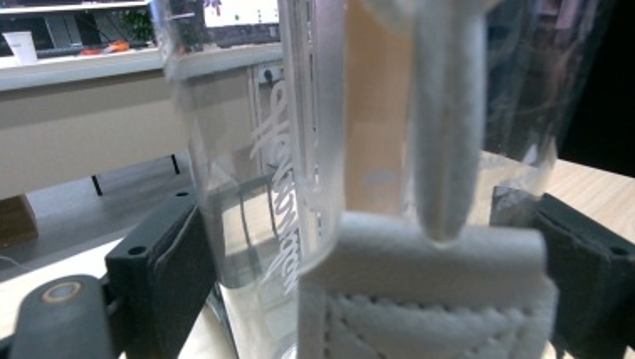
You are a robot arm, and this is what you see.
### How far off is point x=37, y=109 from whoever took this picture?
121.7 cm or so.

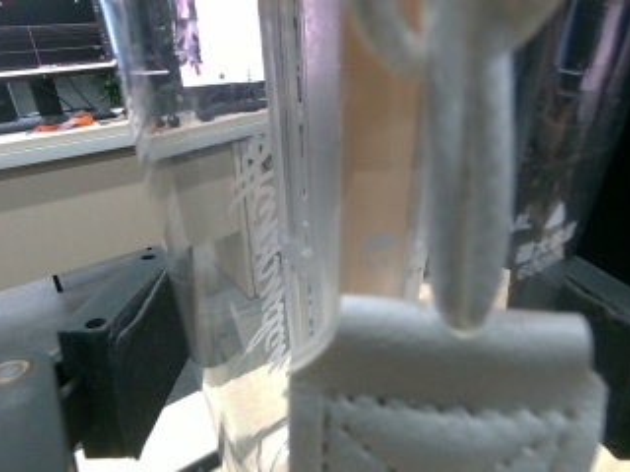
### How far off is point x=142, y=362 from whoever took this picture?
7.6 cm or so.

